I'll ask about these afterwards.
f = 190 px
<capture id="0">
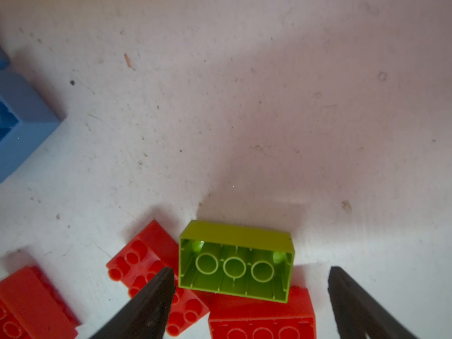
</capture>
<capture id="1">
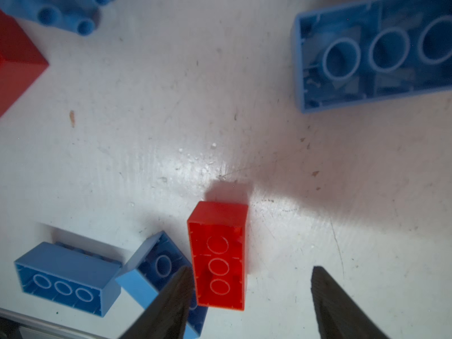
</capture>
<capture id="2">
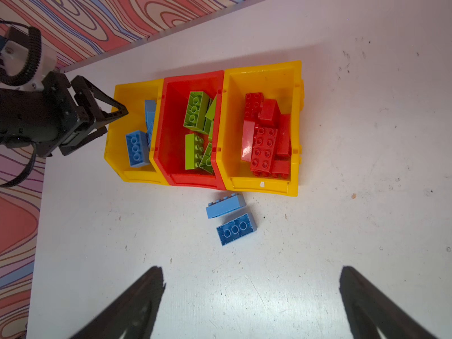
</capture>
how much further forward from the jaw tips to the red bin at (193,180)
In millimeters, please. 237
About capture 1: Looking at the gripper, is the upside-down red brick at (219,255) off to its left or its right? left
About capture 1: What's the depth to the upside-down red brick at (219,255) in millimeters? 113
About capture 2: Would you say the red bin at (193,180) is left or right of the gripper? left
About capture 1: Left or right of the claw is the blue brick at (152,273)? left
